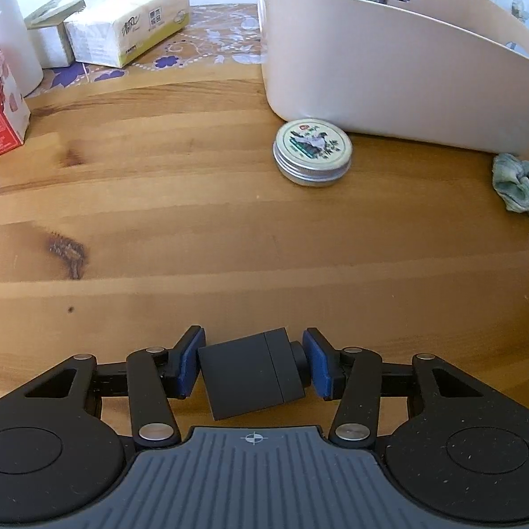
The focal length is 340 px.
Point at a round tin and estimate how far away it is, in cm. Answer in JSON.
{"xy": [311, 151], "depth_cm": 20.8}
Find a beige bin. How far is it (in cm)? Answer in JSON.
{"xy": [428, 68], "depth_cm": 16.8}
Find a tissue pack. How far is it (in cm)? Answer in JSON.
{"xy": [115, 30], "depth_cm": 24.5}
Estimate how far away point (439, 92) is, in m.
0.18
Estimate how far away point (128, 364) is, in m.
0.09
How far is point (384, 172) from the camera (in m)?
0.23
